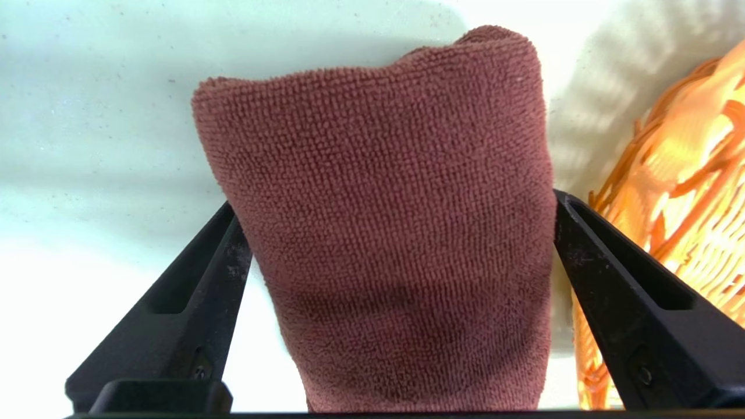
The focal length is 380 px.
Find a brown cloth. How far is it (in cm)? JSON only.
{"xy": [381, 164], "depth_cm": 7.5}
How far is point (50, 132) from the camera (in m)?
0.114
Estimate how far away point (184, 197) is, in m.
0.127
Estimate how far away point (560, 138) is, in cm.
14.1
